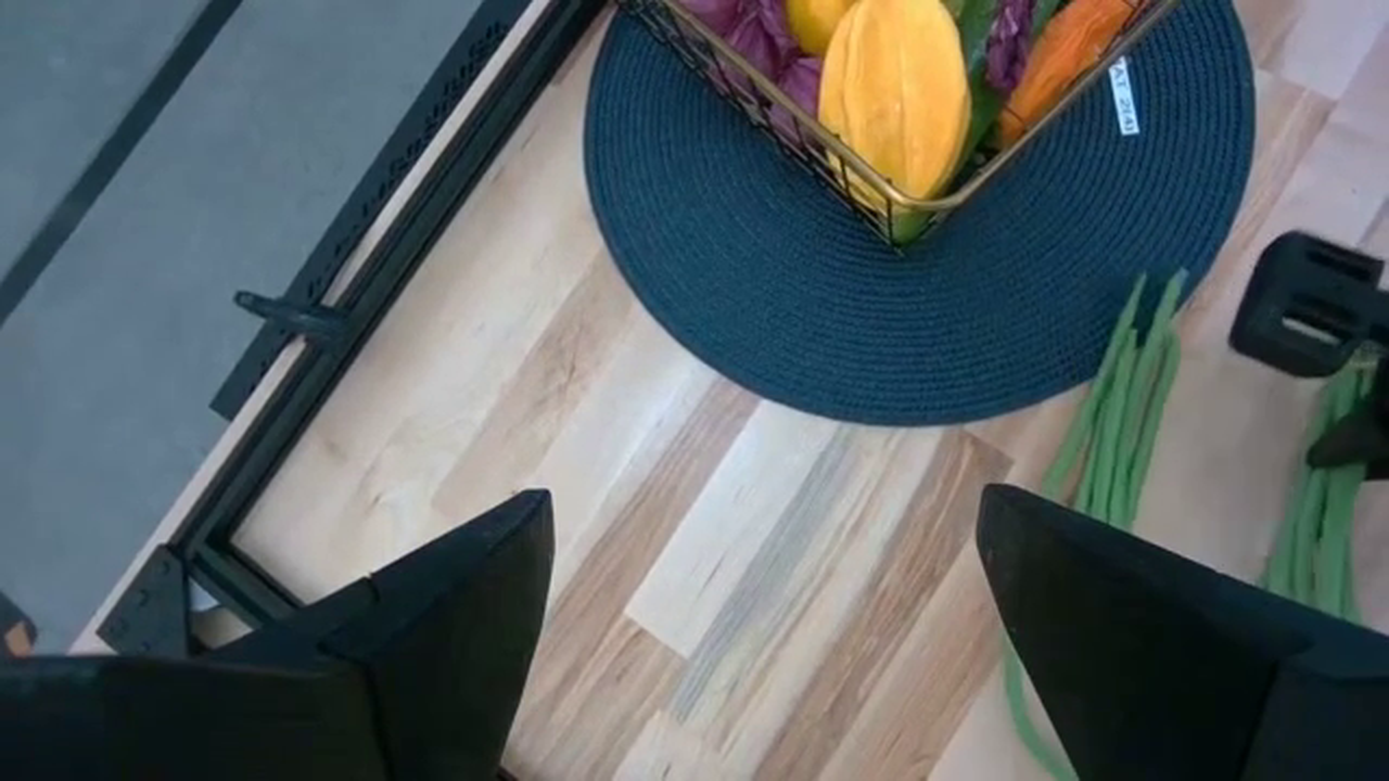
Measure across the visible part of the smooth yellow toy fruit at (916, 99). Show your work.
True size: about 6.7 cm
Edge pixels: (821, 99), (969, 99)
Size in pixels = 969 - 821 = 148 px
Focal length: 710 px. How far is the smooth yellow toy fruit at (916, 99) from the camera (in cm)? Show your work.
Distance from the camera = focal length * true size / size in pixels = 710 * 6.7 / 148 = 32.1 cm
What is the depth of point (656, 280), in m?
0.412
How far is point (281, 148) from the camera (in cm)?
147.3
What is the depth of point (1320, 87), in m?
0.380
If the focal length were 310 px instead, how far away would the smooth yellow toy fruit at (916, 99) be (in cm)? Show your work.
Distance from the camera = focal length * true size / size in pixels = 310 * 6.7 / 148 = 14.0 cm
